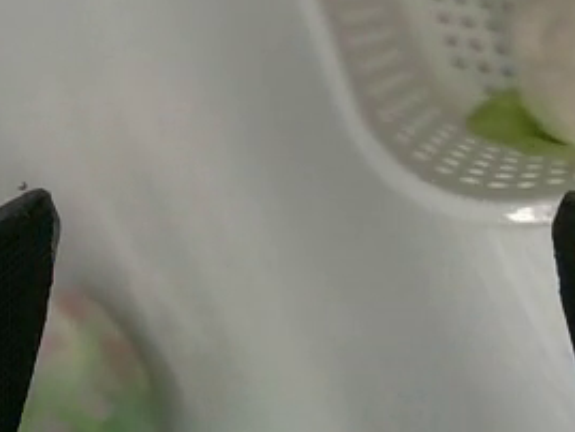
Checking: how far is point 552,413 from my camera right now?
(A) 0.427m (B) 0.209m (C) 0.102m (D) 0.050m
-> (A) 0.427m
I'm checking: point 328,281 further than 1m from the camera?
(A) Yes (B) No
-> (B) No
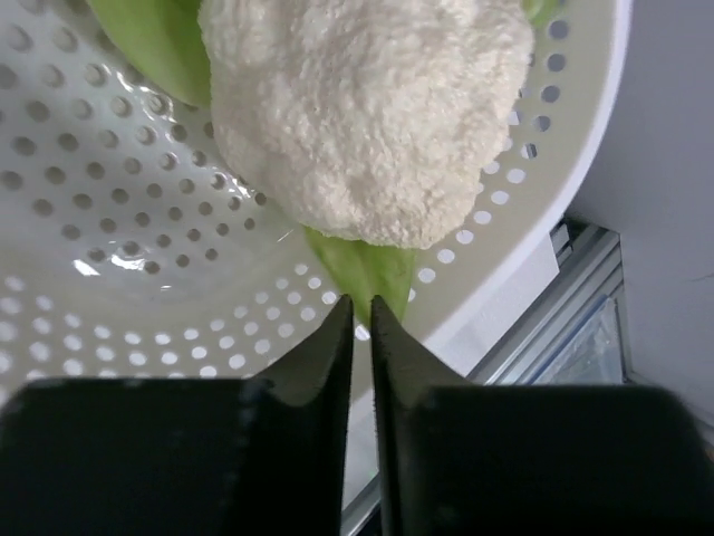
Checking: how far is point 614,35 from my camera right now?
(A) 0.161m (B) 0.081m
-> (A) 0.161m
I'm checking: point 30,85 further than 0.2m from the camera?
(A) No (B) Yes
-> (A) No
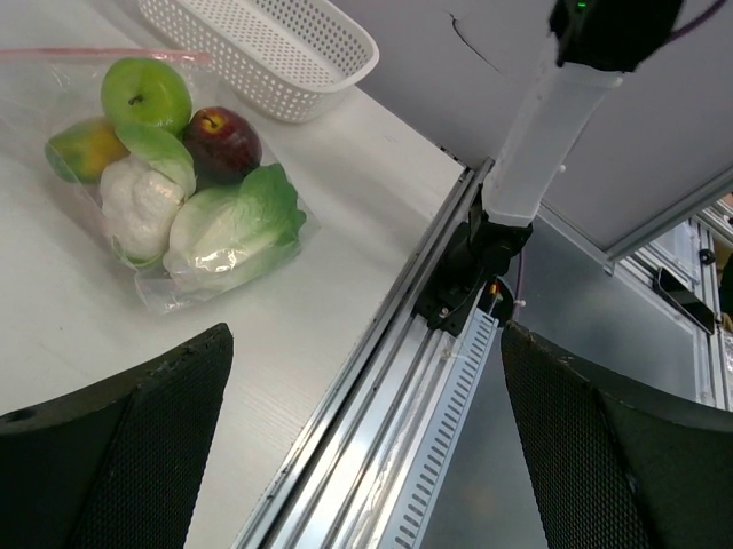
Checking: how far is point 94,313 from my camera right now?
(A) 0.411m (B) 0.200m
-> (A) 0.411m
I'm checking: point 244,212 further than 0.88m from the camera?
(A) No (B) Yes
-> (A) No
